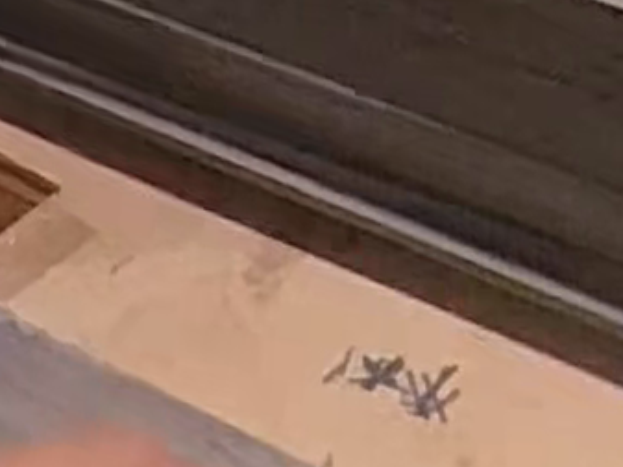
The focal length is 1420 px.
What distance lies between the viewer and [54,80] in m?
0.693

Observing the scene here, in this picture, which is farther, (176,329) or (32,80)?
(32,80)

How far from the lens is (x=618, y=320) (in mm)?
607

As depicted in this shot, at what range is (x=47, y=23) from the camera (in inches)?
26.68

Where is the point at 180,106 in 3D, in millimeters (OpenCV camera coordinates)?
(-62, -60, 668)

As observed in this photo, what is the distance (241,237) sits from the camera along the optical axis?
26.63 inches

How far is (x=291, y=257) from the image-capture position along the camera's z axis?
671mm

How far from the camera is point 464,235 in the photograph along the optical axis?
0.632 meters

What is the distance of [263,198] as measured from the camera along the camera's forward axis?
0.671m

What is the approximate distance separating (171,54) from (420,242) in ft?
0.473

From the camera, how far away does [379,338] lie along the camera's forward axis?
628 mm

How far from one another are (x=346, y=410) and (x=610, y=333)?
11.8 centimetres

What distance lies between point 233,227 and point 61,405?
0.135 metres

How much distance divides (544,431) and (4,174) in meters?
0.283

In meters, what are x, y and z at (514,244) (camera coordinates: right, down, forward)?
(0.088, 0.005, 0.622)

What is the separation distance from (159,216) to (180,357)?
96 mm

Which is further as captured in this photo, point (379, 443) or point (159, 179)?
point (159, 179)

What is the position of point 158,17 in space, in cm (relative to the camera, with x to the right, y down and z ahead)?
(-7.0, -9.9, 64.7)

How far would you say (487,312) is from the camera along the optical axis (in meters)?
0.638

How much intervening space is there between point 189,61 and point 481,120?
0.471ft
